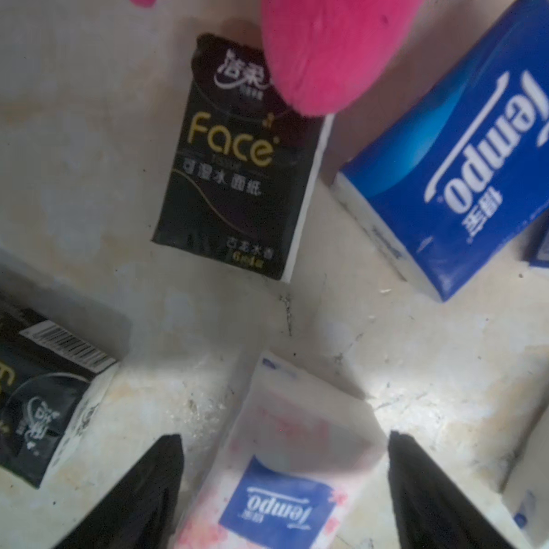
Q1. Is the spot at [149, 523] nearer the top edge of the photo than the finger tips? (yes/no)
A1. no

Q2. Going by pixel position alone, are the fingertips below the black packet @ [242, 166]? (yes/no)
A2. yes

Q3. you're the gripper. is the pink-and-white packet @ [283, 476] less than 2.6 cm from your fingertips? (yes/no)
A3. yes

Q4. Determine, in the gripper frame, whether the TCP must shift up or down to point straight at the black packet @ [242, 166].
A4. up

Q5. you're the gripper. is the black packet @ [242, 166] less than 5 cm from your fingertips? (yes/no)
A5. no

